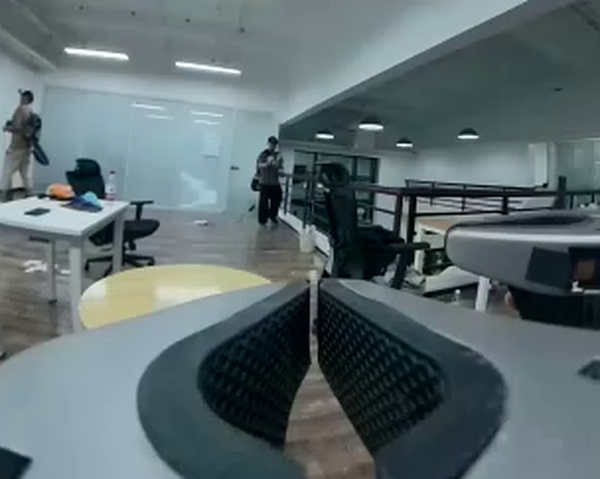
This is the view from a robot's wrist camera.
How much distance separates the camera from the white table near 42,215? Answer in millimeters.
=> Maybe 1261 millimeters.
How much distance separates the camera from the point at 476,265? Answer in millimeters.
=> Maybe 165 millimeters.
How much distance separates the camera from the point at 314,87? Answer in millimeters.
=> Maybe 4227 millimeters.
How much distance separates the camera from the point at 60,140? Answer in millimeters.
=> Maybe 5015 millimeters.
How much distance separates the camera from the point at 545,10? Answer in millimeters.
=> Maybe 1079 millimeters.
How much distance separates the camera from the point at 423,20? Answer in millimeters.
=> Maybe 1872 millimeters.
